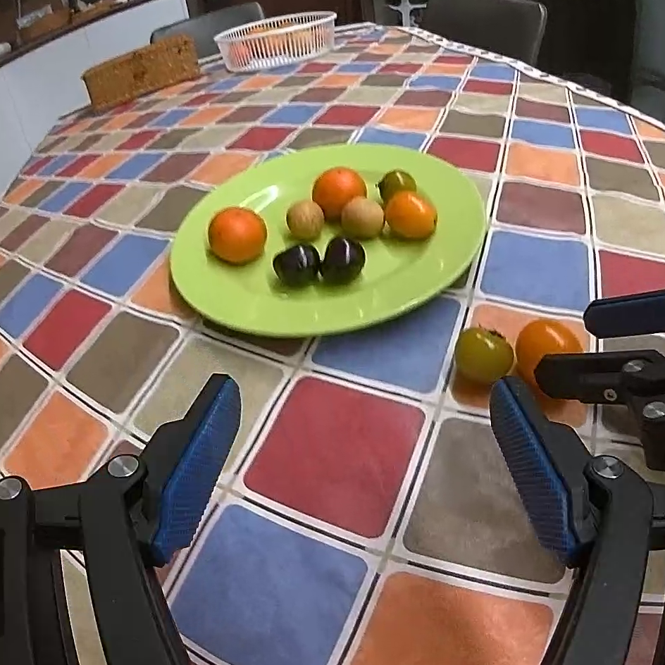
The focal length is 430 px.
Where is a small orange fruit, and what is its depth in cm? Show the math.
Location: (238, 233)
Opposite edges: (208, 226), (264, 243)
Size in pixels = √((264 - 208)² + (243 - 226)²) = 59 px
Actual size ≈ 3.9 cm
Depth = focal length · actual size / size in pixels = 430 · 3.9 / 59 = 28.4 cm
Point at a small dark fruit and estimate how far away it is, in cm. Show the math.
Location: (344, 258)
Opposite edges: (336, 284), (350, 239)
Size in pixels = √((350 - 336)² + (284 - 239)²) = 47 px
Actual size ≈ 2.8 cm
Depth = focal length · actual size / size in pixels = 430 · 2.8 / 47 = 25.6 cm
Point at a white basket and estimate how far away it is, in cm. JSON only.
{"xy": [282, 39], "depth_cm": 73.4}
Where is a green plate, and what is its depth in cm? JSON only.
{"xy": [403, 275], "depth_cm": 25.2}
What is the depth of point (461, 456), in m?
0.176
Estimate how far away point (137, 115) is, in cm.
66.4
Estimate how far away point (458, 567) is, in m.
0.137
